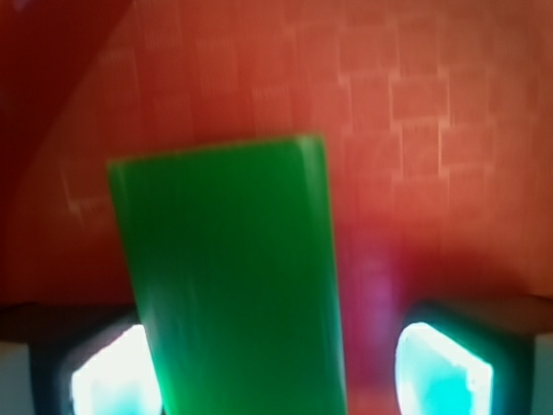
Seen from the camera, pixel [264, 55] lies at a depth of 6.0 centimetres.
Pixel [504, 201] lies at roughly 6.4 centimetres from the camera.
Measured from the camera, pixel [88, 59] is 6.1 centimetres away.
